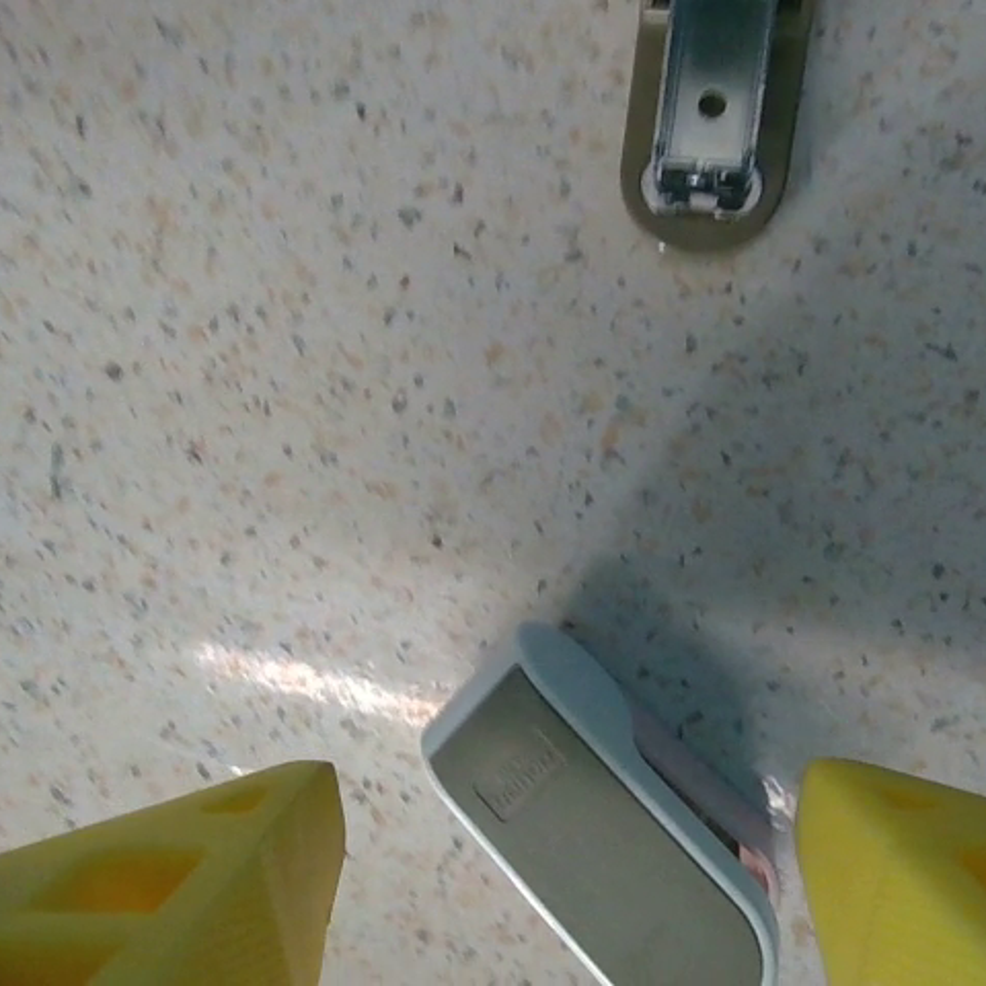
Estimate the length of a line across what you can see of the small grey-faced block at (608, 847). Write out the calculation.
Real size ≈ 3.8 cm
Edge pixels: (546, 919), (690, 753)
Size in pixels = √((690 - 546)² + (919 - 753)²) = 220 px
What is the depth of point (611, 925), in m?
0.12
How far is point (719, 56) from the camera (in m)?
0.12
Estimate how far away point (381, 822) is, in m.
0.17
